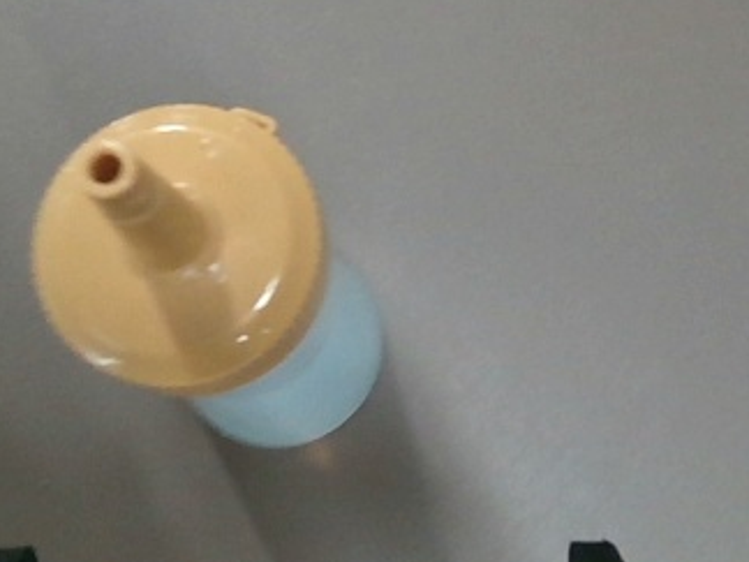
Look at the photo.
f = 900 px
Q: up/down in my cam frame to face the orange cap near (179, 237)
Answer in a sentence.
A: In image space, the end effector points at the orange cap near (179, 237) after moving up.
Q: How far from the camera would you say the orange cap near (179, 237) is in millimetres? Answer in a sentence.
A: The photo places the orange cap near (179, 237) at a depth of 159 mm.
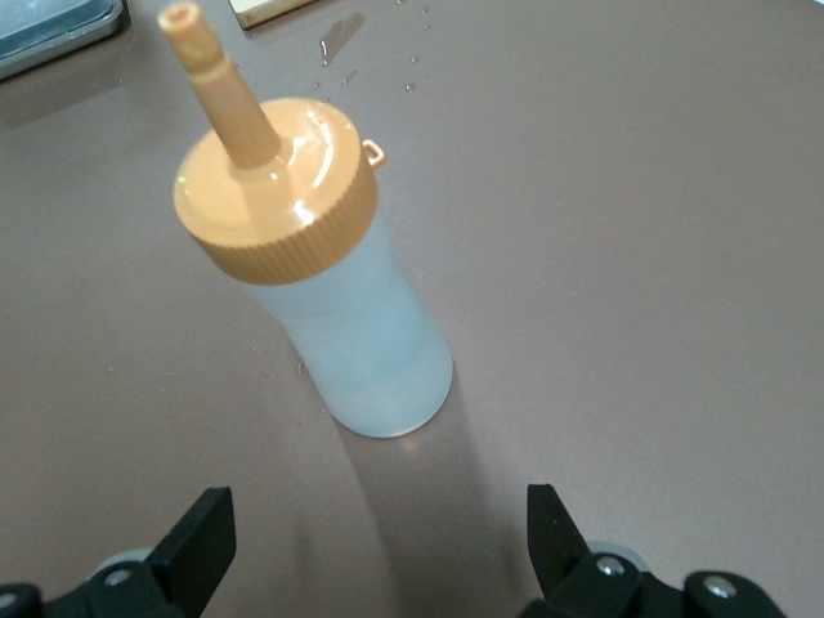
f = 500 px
Q: up/down in my cam frame to face the orange cap near (276, 189)
Answer in a sentence.
A: In image space, the end effector points at the orange cap near (276, 189) after moving up.
Q: How far from the camera would you say the orange cap near (276, 189) is in millimetres? Answer in a sentence.
A: The photo places the orange cap near (276, 189) at a depth of 125 mm.
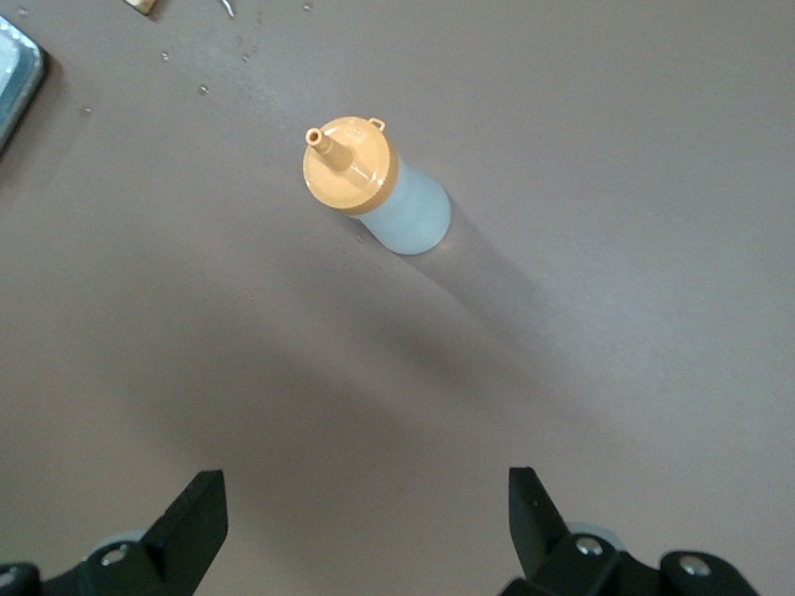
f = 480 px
Q: up/down in my cam frame to face the orange cap near (349, 158)
Answer in a sentence.
A: In image space, the end effector points at the orange cap near (349, 158) after moving up.
Q: How far from the camera would you say the orange cap near (349, 158) is in millimetres? Answer in a sentence.
A: The photo places the orange cap near (349, 158) at a depth of 264 mm.
